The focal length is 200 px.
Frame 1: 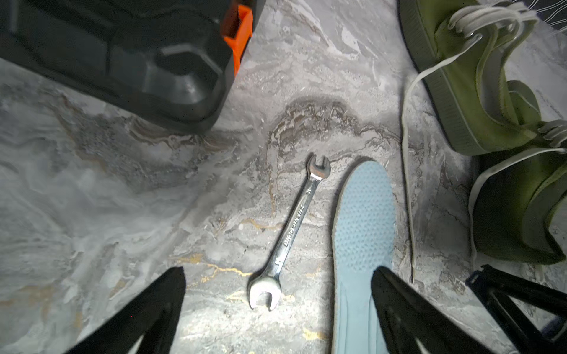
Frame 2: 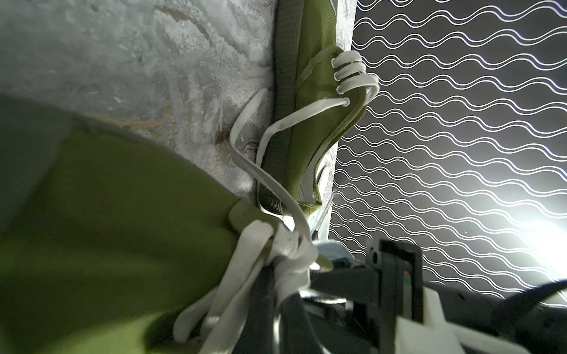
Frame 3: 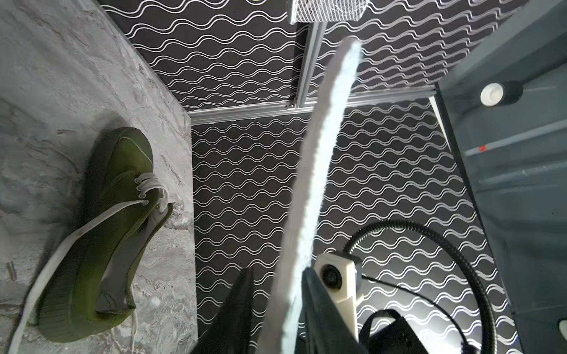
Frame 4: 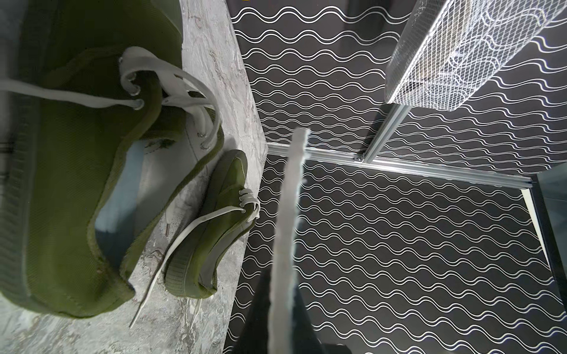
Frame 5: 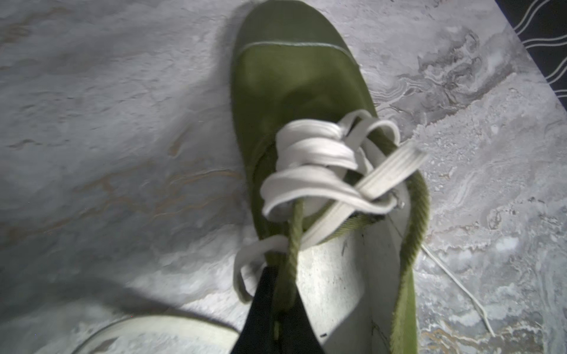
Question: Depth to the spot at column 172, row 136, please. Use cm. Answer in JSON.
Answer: {"value_cm": 14.0}

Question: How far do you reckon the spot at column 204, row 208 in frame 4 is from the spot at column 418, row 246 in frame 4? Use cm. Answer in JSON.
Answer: {"value_cm": 70.8}

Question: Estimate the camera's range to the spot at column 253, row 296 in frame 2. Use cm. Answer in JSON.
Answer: {"value_cm": 7.7}

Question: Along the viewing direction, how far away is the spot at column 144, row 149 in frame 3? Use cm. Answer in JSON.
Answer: {"value_cm": 34.1}

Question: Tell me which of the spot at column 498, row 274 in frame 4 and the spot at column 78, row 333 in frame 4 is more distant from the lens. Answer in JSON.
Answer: {"value": "spot at column 498, row 274 in frame 4"}

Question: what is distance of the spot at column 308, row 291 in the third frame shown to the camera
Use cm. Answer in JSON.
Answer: {"value_cm": 7.9}

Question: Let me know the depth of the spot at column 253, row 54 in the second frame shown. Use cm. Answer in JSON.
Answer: {"value_cm": 17.6}

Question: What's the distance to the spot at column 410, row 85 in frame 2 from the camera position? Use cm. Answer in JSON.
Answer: {"value_cm": 52.6}

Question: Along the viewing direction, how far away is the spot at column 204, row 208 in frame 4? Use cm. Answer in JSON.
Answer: {"value_cm": 33.8}

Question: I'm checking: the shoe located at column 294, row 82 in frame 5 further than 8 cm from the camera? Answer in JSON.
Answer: {"value": true}

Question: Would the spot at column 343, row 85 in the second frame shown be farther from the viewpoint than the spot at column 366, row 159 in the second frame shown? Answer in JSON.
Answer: {"value": false}

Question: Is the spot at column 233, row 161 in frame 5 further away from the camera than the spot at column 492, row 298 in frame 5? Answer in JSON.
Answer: {"value": false}

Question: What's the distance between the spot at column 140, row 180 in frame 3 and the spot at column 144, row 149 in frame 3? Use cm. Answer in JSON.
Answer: {"value_cm": 9.1}

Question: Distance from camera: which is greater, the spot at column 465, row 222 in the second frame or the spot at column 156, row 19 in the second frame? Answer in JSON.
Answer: {"value": "spot at column 465, row 222 in the second frame"}

